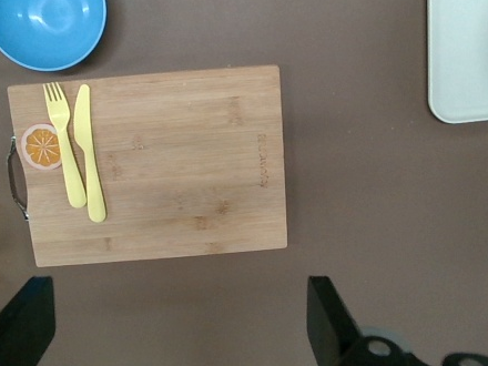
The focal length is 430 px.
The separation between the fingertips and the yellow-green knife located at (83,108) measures 39.2 cm.
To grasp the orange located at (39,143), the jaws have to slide left.
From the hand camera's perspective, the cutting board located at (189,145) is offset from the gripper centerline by 0.2 cm up.
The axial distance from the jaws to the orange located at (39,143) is 36.4 cm.
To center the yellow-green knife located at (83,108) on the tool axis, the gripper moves 14.2 cm left and 4.9 cm up.
